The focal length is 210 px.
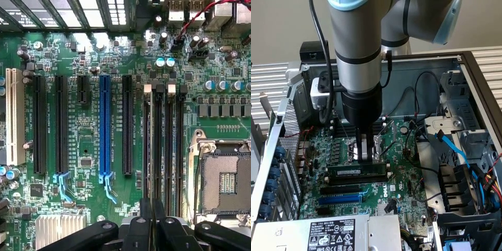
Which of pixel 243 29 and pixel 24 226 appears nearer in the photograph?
pixel 243 29

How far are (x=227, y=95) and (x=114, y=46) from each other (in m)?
0.117

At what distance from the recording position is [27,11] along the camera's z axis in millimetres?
166

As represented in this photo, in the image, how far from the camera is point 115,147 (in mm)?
197

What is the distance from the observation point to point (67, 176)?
7.74 inches

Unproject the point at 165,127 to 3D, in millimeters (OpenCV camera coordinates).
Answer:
(38, 2, 194)

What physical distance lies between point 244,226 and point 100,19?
229 mm

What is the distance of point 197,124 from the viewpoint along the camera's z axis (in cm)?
19.3

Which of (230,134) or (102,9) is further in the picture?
(230,134)

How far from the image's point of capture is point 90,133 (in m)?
0.198

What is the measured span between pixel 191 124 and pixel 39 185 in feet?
0.514

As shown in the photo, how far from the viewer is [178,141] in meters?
0.193

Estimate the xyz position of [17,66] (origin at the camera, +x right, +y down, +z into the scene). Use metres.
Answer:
(-0.102, -0.056, 0.200)

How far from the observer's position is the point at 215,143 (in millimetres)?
190

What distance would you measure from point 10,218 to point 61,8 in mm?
195

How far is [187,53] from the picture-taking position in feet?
0.633

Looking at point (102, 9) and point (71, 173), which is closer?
point (102, 9)

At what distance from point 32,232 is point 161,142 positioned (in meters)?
0.154

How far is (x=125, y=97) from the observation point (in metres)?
0.191

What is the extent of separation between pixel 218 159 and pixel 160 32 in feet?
0.437

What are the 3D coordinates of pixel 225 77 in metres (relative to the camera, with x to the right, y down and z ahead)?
(0.095, -0.046, 0.192)
